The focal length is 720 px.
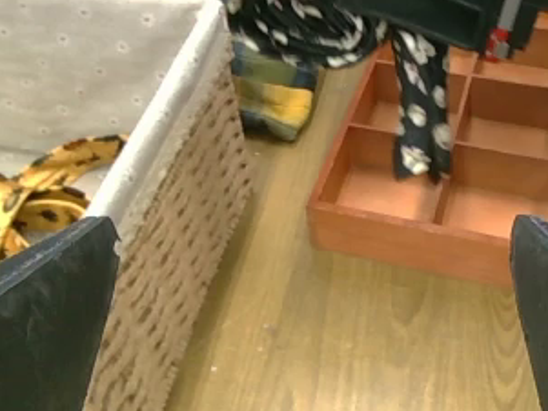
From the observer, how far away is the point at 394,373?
1.540ft

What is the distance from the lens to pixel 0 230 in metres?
0.522

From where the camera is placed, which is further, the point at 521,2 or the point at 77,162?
the point at 77,162

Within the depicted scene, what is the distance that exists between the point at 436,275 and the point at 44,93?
1.078ft

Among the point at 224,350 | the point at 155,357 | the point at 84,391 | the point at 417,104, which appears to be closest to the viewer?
the point at 84,391

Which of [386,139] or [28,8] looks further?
[386,139]

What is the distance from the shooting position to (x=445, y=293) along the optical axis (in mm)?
503

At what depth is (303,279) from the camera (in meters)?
0.526

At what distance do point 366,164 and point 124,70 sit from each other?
0.670ft

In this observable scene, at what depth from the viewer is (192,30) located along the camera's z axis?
1.555 ft

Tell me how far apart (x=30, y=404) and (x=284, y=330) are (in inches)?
15.35

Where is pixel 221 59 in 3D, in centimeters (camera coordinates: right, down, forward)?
(-3.4, -9.7, 47.1)

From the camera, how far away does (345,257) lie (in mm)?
535

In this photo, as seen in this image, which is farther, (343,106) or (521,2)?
(343,106)

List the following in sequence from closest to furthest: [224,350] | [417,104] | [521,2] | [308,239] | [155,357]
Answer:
[521,2] < [417,104] < [155,357] < [224,350] < [308,239]

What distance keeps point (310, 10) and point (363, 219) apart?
16.8 centimetres

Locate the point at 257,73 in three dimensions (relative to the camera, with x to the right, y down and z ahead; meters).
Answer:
(-0.014, -0.118, 0.630)

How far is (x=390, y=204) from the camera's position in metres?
0.557

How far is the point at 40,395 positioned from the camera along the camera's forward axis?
4.75 inches

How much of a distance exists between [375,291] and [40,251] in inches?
15.96

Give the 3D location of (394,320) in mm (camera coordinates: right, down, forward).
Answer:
(83, 79, 495)

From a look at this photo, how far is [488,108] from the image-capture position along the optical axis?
1.959 feet

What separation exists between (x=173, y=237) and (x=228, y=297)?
9.2 centimetres
